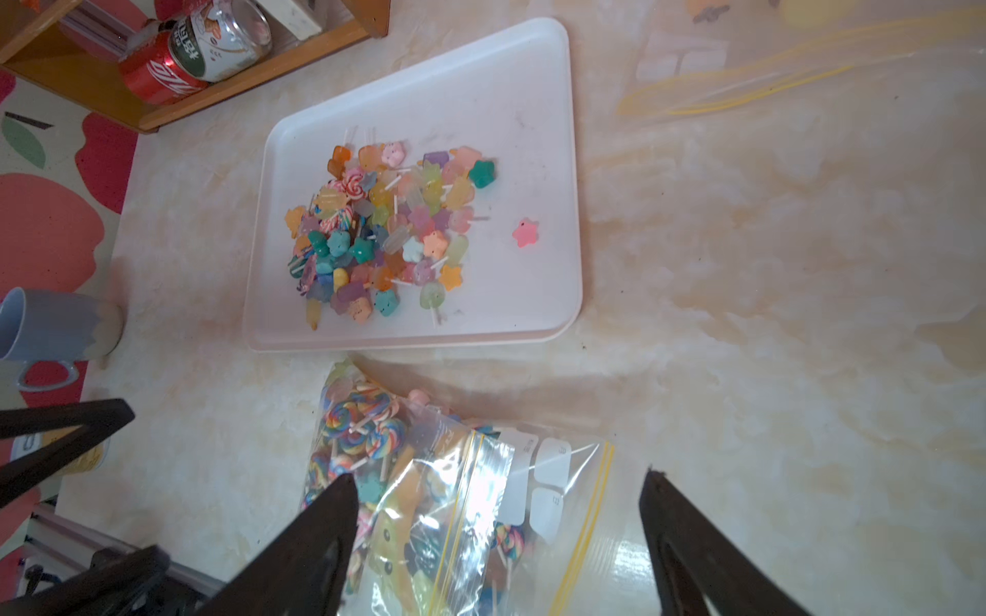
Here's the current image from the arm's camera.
**sideways offset the white tray at [488, 97] vs gripper
I need it in cm.**
0.9 left

**Please estimate the fingertips' distance from the ziploc bag at [429, 469]. I need it in cm.**
15.8

**Is the target, the yellow zip strip at [583, 542], left or right of where the fingers are?**
right

**How far forward along the gripper's pointing direction does the yellow zip strip at [583, 542] sit relative to the gripper's fingertips in cm?**
8.1

**What is the projected distance from the fingertips to the white tray at [488, 97] along the approach direction in cm?**
31.4

